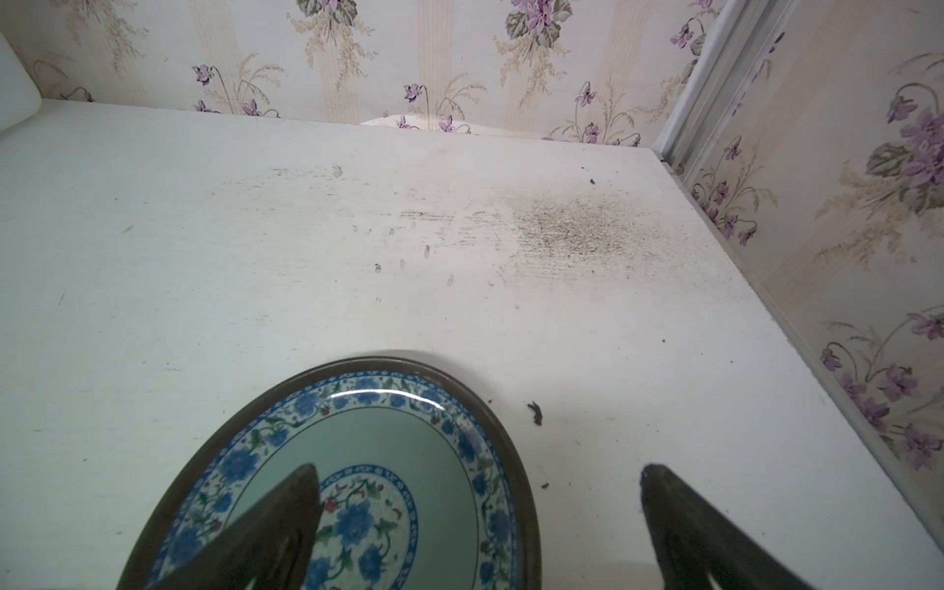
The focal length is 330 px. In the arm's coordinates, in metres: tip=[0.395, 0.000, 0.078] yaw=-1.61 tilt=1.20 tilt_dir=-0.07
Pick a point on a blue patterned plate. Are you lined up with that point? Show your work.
Blue patterned plate: pixel (427, 519)
Spot straight below the gripper: (462, 526)
Offset right in the image ≈ -0.015 m
Offset up in the image ≈ 0.002 m
Image right, in the arm's axes = (cos(yaw), sin(yaw)) = (cos(-1.61), sin(-1.61)) = (-0.039, -0.999)
Image up, in the arm's axes = (-sin(yaw), cos(yaw)) = (0.999, -0.039)
Move = offset right * image right + offset up * image up = -0.015 * (-0.039, -0.999) + 0.002 * (0.999, -0.039) = (0.003, 0.015) m
Goal = tip + move = (0.395, 0.000) + (0.003, 0.015) = (0.398, 0.015) m
Length of the move = sqrt(0.003^2 + 0.015^2) = 0.015 m
Lined up (within 0.02 m)? 0.015 < 0.02, so yes
